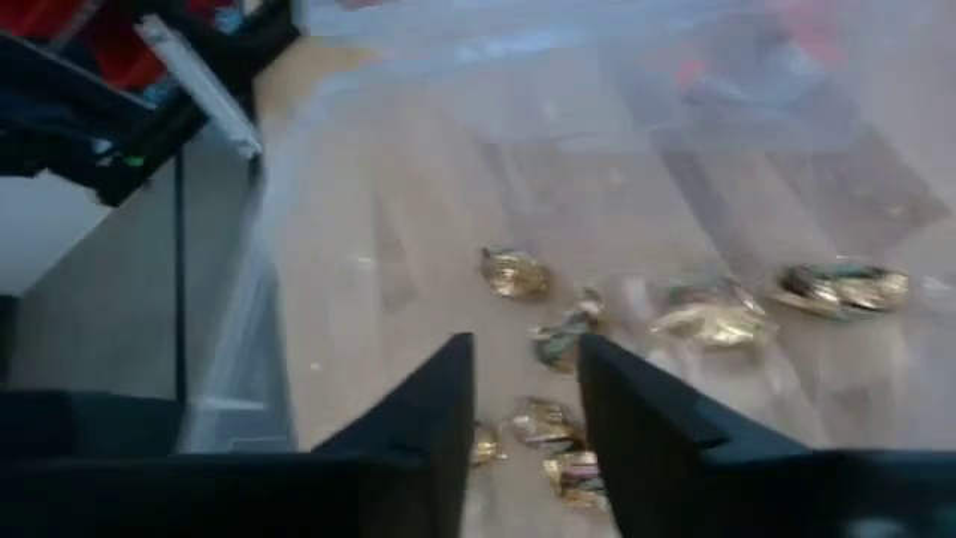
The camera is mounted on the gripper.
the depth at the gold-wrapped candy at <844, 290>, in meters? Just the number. 0.217
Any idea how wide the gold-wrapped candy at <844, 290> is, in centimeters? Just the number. 2.5
